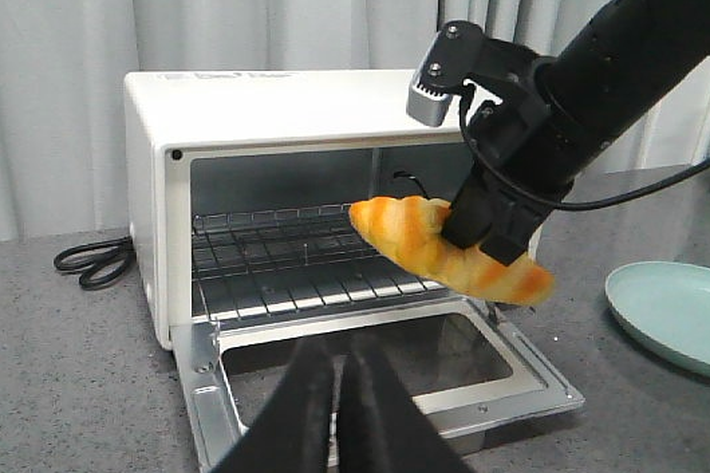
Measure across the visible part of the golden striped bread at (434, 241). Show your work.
Actual span ≈ 13.3 cm
Edge pixels: (371, 200), (529, 303)
Apparent span = √((529 - 371)² + (303 - 200)²) = 189 px
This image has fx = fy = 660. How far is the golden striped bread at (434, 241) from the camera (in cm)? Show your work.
Distance = focal length × actual span / apparent span = 660 × 13.3 / 189 = 46.4 cm
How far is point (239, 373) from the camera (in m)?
0.545
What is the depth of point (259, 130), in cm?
49.4
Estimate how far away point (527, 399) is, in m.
0.495
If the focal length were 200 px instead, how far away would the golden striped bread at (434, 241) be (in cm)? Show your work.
Distance = focal length × actual span / apparent span = 200 × 13.3 / 189 = 14.1 cm
